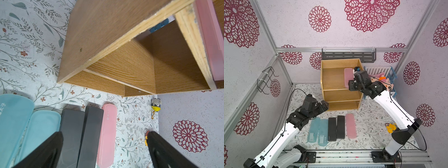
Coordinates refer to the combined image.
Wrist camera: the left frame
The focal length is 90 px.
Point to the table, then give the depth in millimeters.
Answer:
[23,57], 245 millimeters

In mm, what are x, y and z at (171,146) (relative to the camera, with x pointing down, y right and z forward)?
(44, 44, 73)

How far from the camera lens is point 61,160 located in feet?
0.811

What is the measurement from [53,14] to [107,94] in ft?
1.146

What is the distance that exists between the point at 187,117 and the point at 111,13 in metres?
0.784

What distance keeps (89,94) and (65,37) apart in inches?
8.49

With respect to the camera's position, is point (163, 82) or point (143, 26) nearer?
point (143, 26)

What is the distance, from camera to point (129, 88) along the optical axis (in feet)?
1.543

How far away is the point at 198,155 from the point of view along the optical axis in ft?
1.907

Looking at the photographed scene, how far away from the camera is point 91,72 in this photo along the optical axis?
0.628ft

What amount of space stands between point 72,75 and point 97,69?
2.60 inches

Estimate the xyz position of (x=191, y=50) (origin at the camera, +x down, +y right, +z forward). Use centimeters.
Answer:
(-3.8, 9.6, 11.8)

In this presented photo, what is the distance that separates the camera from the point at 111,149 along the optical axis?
391mm

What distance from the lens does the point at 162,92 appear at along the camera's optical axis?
35.8 centimetres

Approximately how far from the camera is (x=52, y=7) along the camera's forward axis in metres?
0.319

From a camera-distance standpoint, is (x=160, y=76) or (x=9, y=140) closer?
(x=9, y=140)

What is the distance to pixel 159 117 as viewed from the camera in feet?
2.558

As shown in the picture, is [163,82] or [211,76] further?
[163,82]
